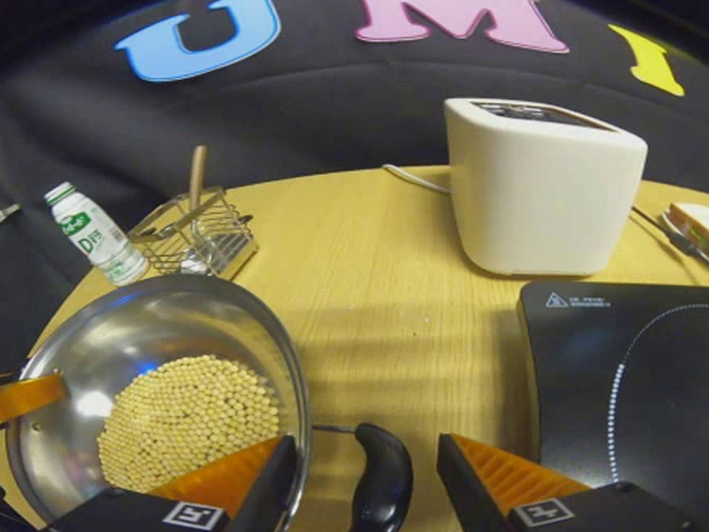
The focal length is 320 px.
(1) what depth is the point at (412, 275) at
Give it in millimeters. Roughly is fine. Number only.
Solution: 273
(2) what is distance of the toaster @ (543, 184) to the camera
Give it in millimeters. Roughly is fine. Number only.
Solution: 174
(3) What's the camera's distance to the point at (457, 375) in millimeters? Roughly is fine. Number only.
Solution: 190
